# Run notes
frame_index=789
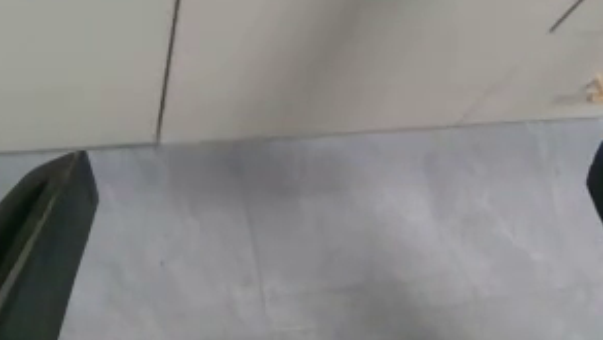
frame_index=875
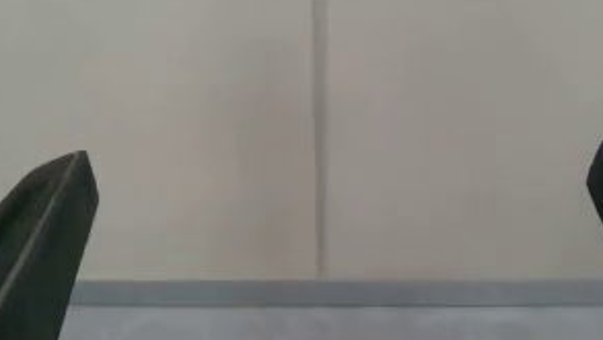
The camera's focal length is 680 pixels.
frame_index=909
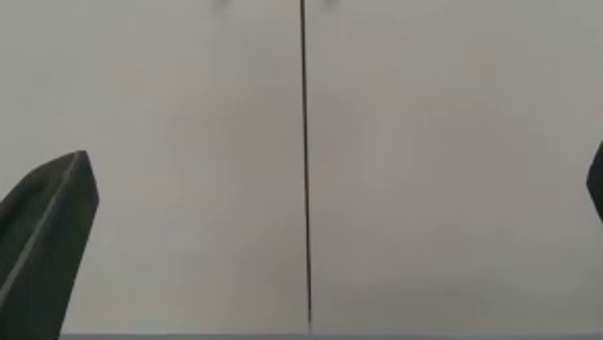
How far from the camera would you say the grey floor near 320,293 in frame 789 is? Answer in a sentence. I'd estimate 84.8 cm.
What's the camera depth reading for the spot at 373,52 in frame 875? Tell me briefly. About 62.0 cm.
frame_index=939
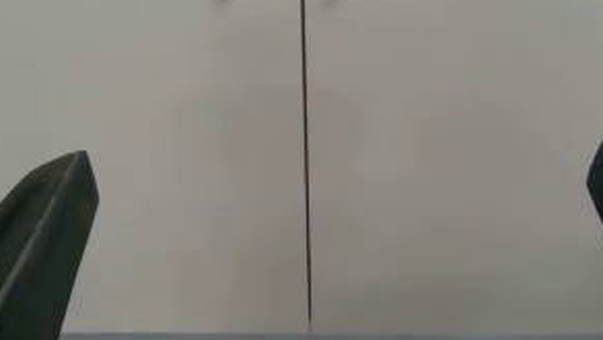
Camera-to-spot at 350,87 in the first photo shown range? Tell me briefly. 75.4 cm, roughly.
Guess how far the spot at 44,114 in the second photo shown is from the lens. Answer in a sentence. The depth is 65.4 cm.
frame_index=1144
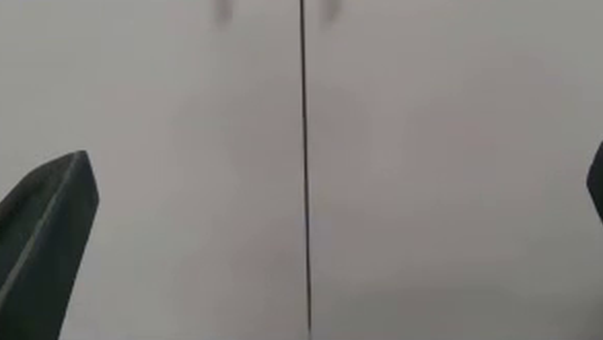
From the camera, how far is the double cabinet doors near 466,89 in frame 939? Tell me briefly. Approximately 54.4 cm.
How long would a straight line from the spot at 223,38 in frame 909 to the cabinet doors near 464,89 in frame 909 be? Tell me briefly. roughly 19.5 cm
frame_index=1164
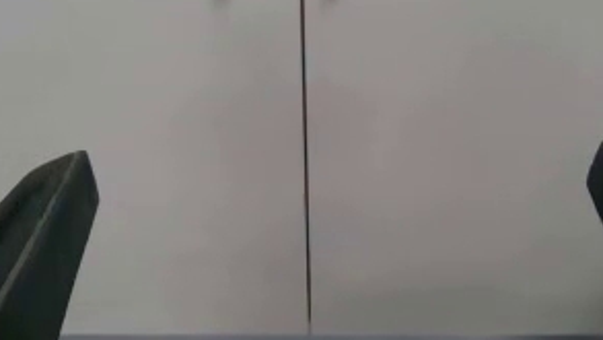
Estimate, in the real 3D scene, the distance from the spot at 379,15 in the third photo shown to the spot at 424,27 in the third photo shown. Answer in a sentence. The distance is about 3.6 cm.
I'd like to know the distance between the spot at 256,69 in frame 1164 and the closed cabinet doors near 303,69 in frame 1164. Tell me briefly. ~3.7 cm
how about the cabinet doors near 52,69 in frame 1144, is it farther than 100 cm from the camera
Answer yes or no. no
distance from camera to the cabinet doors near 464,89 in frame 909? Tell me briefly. 54.5 cm or so.
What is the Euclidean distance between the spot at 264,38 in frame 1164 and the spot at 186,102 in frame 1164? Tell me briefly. roughly 8.6 cm
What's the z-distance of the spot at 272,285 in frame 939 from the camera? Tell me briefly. Maybe 68.4 cm.
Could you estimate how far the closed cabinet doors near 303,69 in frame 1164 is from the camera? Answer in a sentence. It's about 53.0 cm away.
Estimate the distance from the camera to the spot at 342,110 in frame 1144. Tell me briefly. Roughly 55.1 cm from the viewpoint.
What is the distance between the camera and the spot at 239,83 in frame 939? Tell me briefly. Looks like 53.7 cm.
